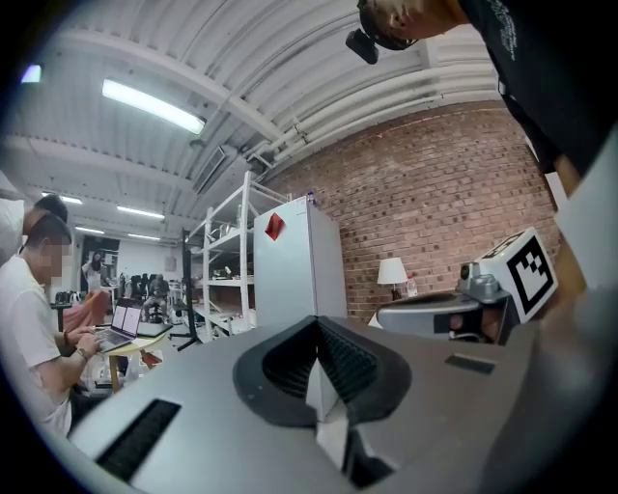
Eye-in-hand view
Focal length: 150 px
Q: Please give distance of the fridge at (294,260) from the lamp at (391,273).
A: roughly 0.63m
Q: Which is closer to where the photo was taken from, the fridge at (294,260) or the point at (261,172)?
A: the fridge at (294,260)
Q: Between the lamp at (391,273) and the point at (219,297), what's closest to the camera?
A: the lamp at (391,273)
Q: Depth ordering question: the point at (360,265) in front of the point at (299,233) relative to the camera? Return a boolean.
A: false
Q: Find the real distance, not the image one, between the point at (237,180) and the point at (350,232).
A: roughly 1.96m
